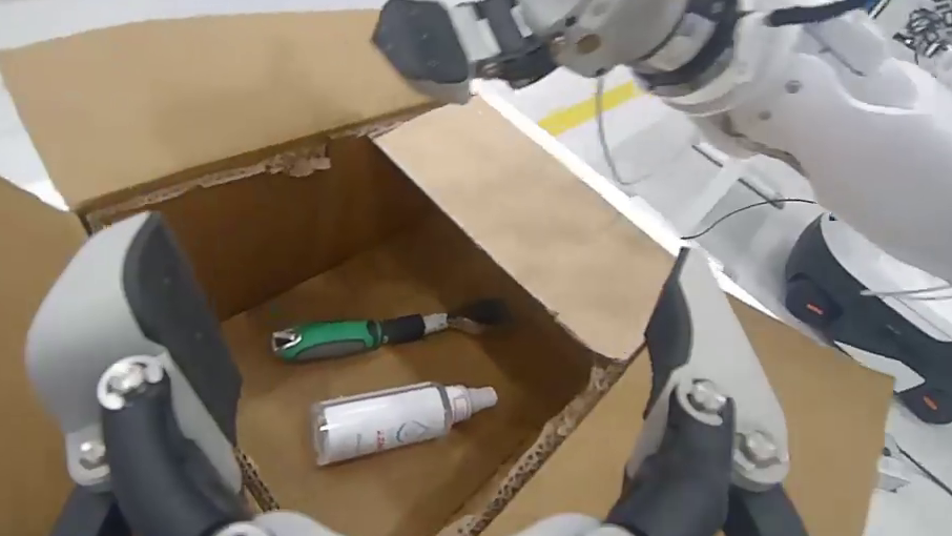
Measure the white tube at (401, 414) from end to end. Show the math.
Actual size ≈ 13.8 cm
Edge pixels: (313, 436), (493, 392)
Size in the image = √((493 − 313)² + (436 − 392)²) = 185 px
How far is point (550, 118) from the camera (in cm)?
208.2
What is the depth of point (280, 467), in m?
0.34
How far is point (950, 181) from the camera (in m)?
0.23
